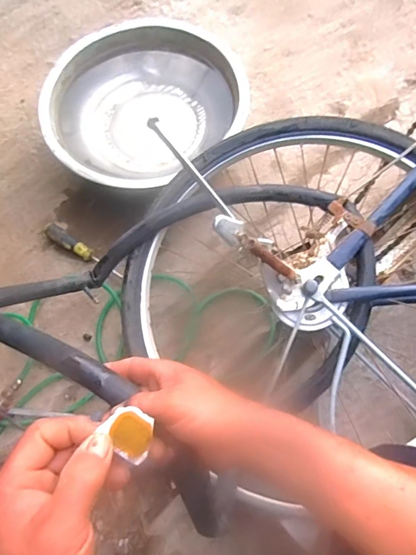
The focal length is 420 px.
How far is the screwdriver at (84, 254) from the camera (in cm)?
74.8
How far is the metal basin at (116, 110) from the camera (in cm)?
82.7
